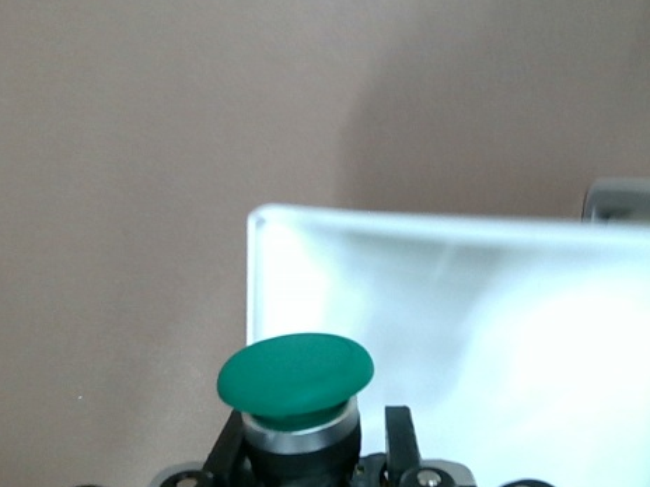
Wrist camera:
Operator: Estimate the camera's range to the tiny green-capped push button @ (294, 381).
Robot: ~5.0 inches.
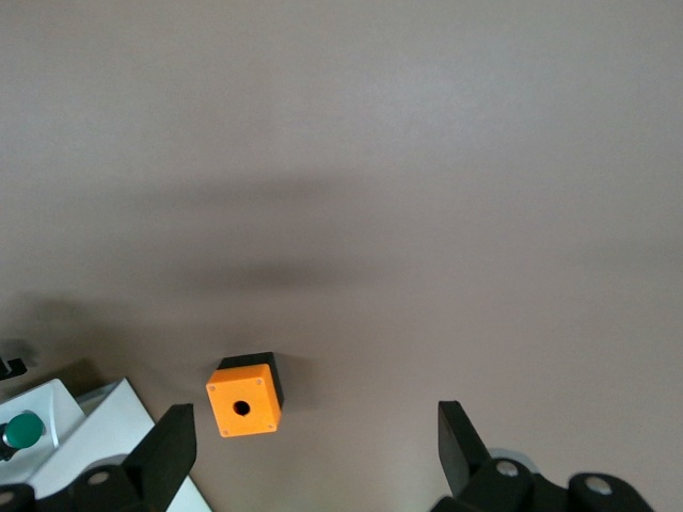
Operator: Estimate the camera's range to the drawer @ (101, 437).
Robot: ~19.2 inches.
